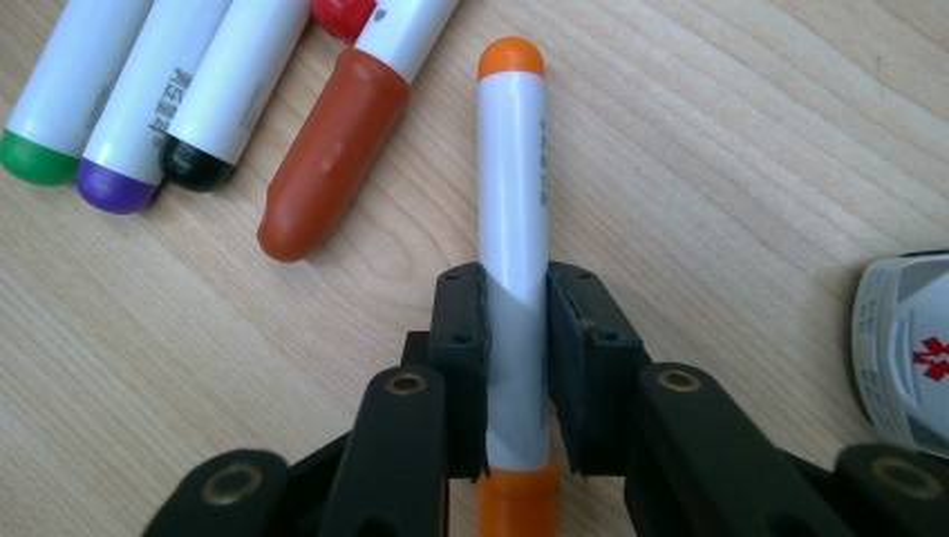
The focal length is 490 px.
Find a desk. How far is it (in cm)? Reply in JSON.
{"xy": [726, 144], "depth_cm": 11.0}
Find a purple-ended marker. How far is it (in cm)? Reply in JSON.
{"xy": [139, 124], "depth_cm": 10.5}
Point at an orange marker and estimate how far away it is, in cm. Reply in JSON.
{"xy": [513, 224], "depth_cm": 8.4}
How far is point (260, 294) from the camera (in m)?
0.115
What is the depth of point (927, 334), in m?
0.089
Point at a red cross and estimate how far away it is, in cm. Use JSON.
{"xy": [936, 356], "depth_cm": 8.8}
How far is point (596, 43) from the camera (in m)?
0.112
